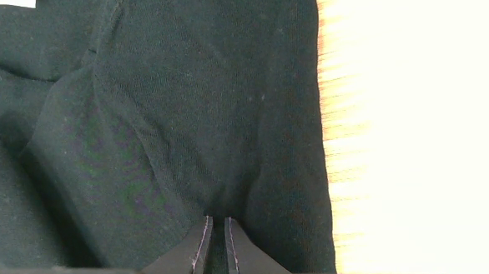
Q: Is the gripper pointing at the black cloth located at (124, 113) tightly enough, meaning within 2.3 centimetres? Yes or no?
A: no
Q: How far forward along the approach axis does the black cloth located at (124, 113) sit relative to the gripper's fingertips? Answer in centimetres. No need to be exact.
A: 3 centimetres ahead.
